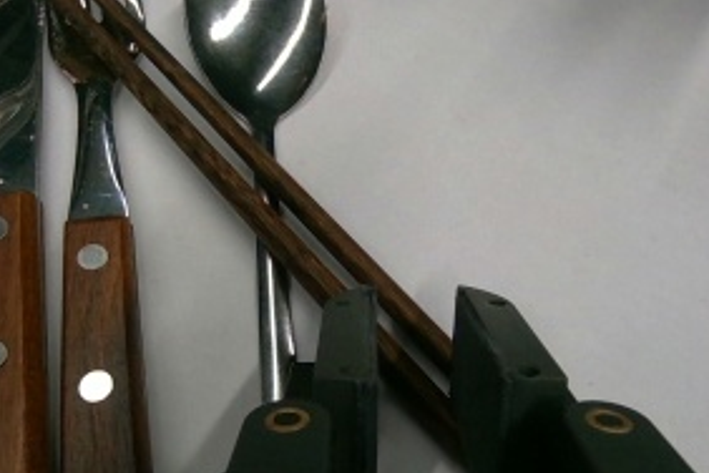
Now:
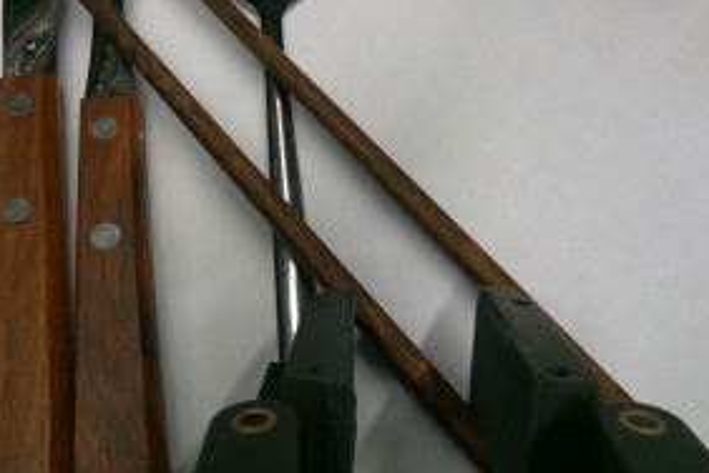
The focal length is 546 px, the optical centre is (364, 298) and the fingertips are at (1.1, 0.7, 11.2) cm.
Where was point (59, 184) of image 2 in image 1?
[39, 319]
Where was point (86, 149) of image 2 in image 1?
[72, 281]
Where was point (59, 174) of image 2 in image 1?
[39, 307]
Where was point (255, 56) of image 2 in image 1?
[247, 165]
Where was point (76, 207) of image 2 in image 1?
[59, 348]
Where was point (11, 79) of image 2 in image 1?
out of view
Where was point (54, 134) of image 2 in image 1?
[33, 260]
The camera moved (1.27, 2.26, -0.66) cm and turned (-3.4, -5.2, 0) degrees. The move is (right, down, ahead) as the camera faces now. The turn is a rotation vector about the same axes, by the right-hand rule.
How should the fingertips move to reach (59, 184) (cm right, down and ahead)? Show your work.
In image 1: (39, 319)
Lens distortion: small
With the camera's turn undone = (39, 319) rotated by (3.4, 5.2, 0) degrees = (103, 286)
Shift in y = 286 - 184 = 102 px
Pixels from centre = 286 - 298 = -12 px
Depth = (focal length * move down - pixels from centre * move ahead) / shift = (546 * 2.26 - (-12) * (-0.66)) / 102 = (1233.96 - 7.92) / 102 = 1226.04 / 102 = 12.0 cm
Right of the camera = (x - centre x) * depth / focal length = (59 - 364) * 12.0 / 546 = -6.7 cm
Down from the camera = (y - centre y) * depth / focal length = (184 - 298) * 12.0 / 546 = -2.5 cm
From the fingertips = (right, down, depth) - fingertips = (-6.7, -2.5, 12.0) - (1.1, 0.7, 11.2) = (-7.8, -3.2, 0.8) cm
Would the fingertips close on that exact spot? no
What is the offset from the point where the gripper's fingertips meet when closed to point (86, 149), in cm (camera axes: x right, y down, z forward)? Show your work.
In image 1: (72, 281)
Lens distortion: small
With the camera's turn undone = (72, 281) rotated by (3.4, 5.2, 0) degrees = (132, 250)
Shift in y = 250 - 149 = 101 px
Pixels from centre = 250 - 298 = -48 px
Depth = (focal length * move down - pixels from centre * move ahead) / shift = (546 * 2.26 - (-48) * (-0.66)) / 101 = (1233.96 - 31.68) / 101 = 1202.28 / 101 = 11.9 cm
Right of the camera = (x - centre x) * depth / focal length = (86 - 364) * 11.9 / 546 = -6.1 cm
Down from the camera = (y - centre y) * depth / focal length = (149 - 298) * 11.9 / 546 = -3.2 cm
From the fingertips = (right, down, depth) - fingertips = (-6.1, -3.2, 11.9) - (1.1, 0.7, 11.2) = (-7.2, -3.9, 0.7) cm
Would the fingertips close on that exact spot? no
